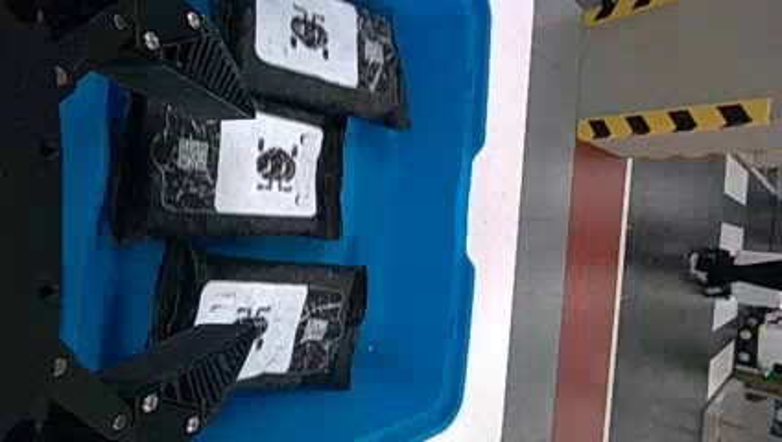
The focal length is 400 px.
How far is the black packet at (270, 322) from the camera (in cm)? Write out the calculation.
Real size ≈ 12.8 cm
Opposite edges: (155, 307), (358, 335)
Size in the image = √((358 - 155)² + (335 - 307)²) = 205 px
Distance = focal length · real size / size in the image = 400 · 12.8 / 205 = 25.0 cm
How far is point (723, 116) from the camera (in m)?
1.753
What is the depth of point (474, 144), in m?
0.296
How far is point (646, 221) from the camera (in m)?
3.230
